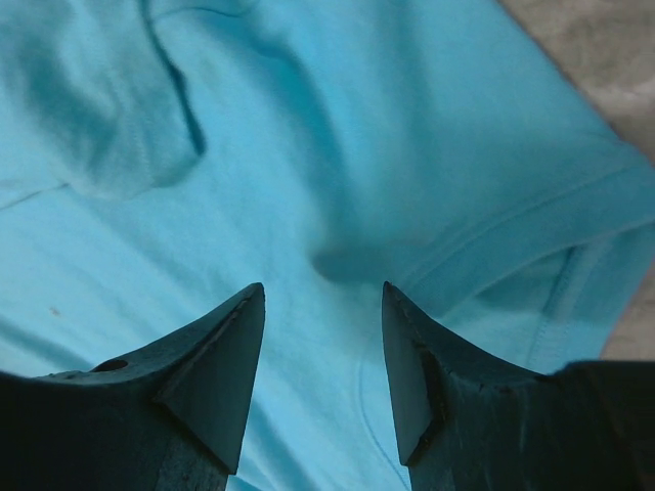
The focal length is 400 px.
What's the z-distance of pixel (469,192) from the camera?
A. 12 inches B. 5 inches C. 25 inches D. 3 inches
B.

At what distance from the camera does pixel (186,237) appear?
A. 2 inches B. 1 inch C. 7 inches D. 4 inches
C.

Now determine: pixel (232,448) or pixel (131,65), which is farther from the camera?
A. pixel (232,448) B. pixel (131,65)
B.

Pixel (257,269) vs pixel (544,108): is the first one nearer the camera?
A. No B. Yes
A.

